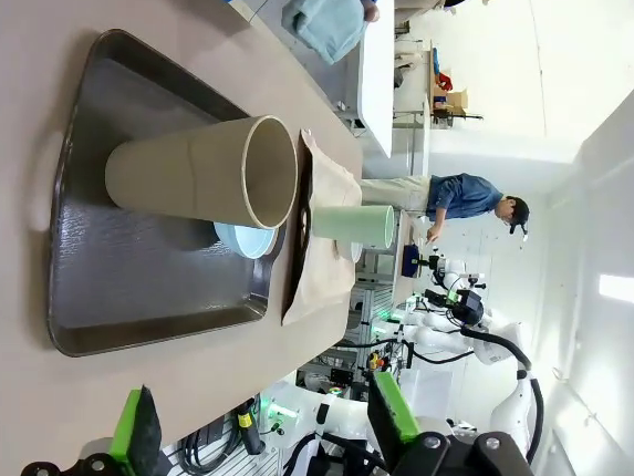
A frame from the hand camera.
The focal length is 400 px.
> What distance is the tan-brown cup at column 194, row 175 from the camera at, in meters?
Roughly 0.27 m
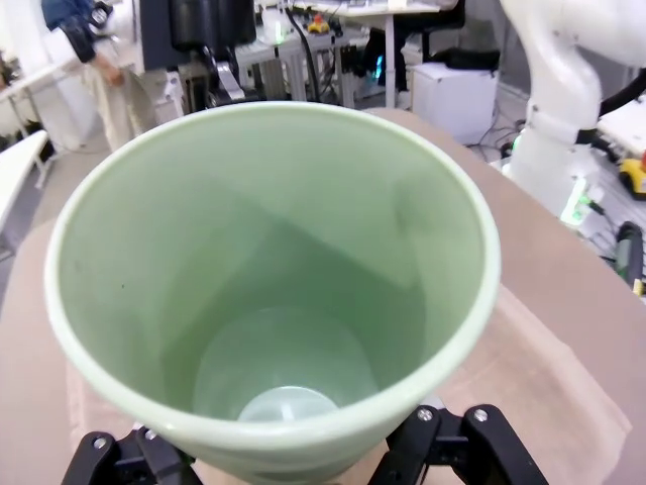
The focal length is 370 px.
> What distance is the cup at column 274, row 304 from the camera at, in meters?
Roughly 0.15 m
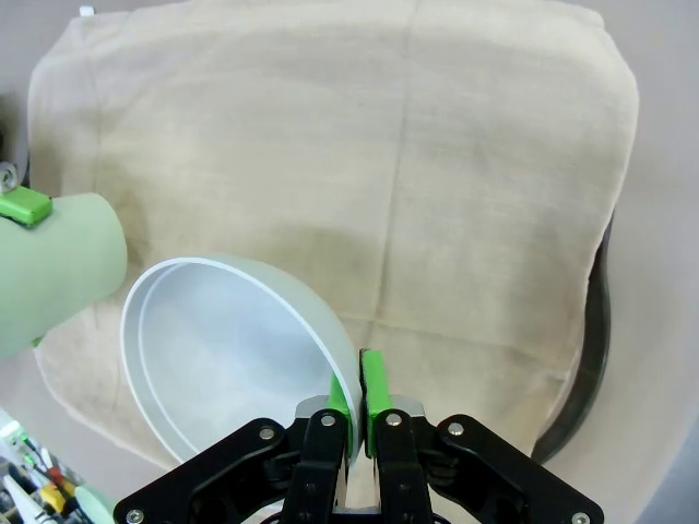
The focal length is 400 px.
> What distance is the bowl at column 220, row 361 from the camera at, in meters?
Roughly 0.17 m
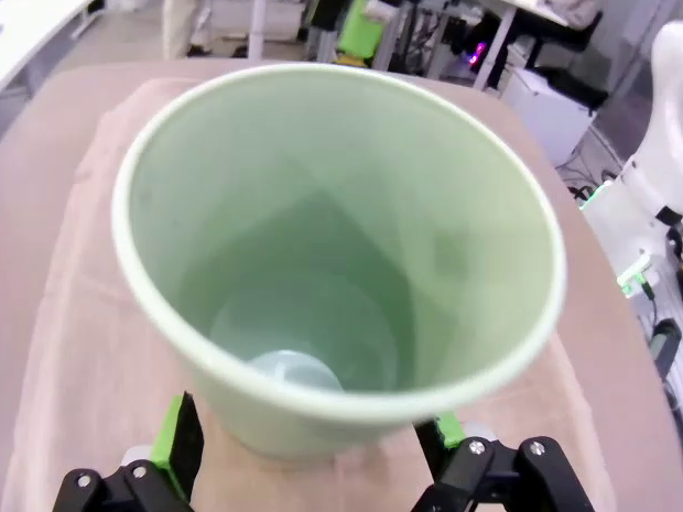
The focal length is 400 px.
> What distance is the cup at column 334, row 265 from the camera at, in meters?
Roughly 0.14 m
